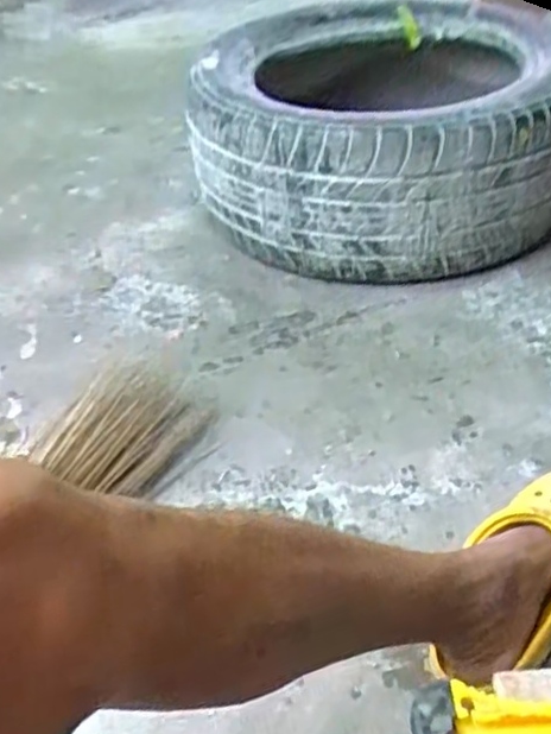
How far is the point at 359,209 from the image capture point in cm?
106.7

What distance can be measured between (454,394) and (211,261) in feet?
1.672

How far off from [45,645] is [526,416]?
727 millimetres

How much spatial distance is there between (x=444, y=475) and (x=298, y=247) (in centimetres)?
45.7

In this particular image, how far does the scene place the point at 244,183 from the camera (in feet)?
3.740

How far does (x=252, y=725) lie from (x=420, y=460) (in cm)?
34.8

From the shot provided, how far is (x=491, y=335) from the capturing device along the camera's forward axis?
1025 mm

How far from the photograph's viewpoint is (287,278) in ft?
3.877

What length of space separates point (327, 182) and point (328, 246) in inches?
3.66

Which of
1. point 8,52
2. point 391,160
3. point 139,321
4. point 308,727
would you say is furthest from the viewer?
point 8,52

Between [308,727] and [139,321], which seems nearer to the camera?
[308,727]

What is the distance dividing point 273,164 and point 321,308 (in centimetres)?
21.7

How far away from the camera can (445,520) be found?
778mm

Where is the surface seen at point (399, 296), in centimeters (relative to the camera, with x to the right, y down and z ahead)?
(17.9, -10.1, 111.1)

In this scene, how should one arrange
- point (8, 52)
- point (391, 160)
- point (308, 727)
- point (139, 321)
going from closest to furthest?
point (308, 727) → point (391, 160) → point (139, 321) → point (8, 52)

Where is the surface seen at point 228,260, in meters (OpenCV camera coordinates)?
(-0.076, -0.173, 1.272)

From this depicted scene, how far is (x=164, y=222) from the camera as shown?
4.585 feet

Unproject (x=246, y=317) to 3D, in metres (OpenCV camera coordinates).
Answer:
(-0.041, -0.070, 1.105)

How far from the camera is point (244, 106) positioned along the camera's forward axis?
1136 mm

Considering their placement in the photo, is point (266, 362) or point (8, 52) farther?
point (8, 52)

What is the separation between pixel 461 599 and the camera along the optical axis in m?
0.555

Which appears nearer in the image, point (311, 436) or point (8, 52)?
point (311, 436)

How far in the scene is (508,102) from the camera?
105.7 centimetres
